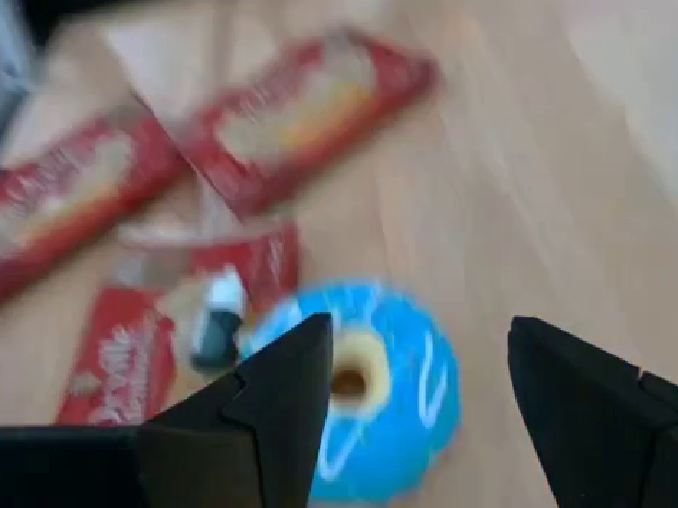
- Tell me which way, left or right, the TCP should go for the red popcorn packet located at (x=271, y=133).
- left
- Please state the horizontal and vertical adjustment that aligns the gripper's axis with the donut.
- 0.3 cm left; 4.7 cm down
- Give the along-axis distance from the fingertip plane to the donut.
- 3.2 cm
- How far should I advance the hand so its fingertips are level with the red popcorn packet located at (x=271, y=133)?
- 18.5 cm
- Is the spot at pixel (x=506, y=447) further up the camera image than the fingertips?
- no
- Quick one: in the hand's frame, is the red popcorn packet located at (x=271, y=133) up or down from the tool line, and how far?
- 2.5 cm up
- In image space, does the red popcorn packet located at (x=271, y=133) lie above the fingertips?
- yes
